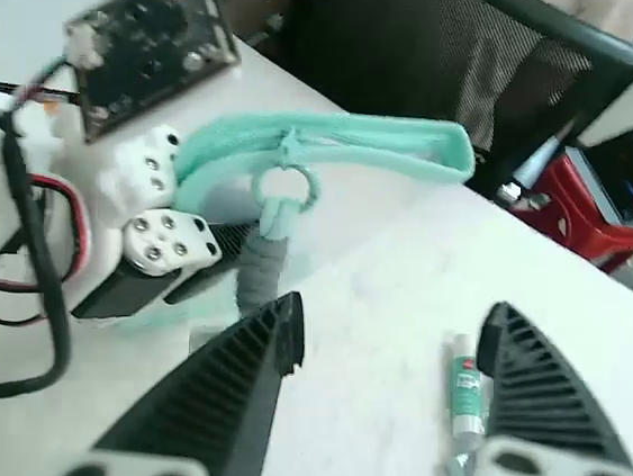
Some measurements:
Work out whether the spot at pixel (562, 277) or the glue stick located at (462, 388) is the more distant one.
The spot at pixel (562, 277), it's more distant.
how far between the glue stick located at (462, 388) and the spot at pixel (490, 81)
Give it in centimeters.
About 40.1 cm apart.
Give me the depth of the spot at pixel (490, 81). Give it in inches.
Depth: 24.2 in.
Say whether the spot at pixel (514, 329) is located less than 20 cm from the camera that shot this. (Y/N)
Y.
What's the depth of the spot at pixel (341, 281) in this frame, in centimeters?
The depth is 41.4 cm.
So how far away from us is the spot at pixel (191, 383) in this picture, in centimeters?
It's roughly 10.0 cm from the lens.
